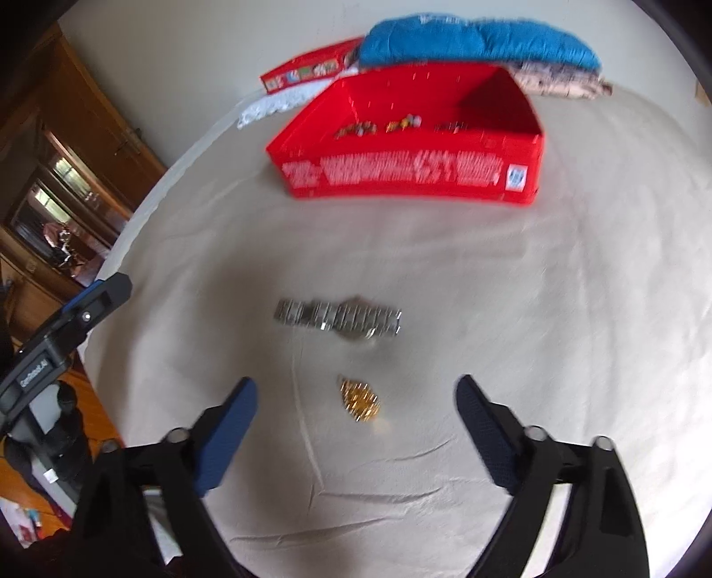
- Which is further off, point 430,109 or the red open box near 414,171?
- Point 430,109.
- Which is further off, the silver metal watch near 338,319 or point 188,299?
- Point 188,299.
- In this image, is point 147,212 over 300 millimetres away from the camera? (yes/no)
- Yes.
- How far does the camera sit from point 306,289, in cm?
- Around 21.4 centimetres.
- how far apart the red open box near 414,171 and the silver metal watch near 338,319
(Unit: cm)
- Around 13.3 centimetres.
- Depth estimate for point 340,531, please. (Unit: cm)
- Around 12.3 centimetres.
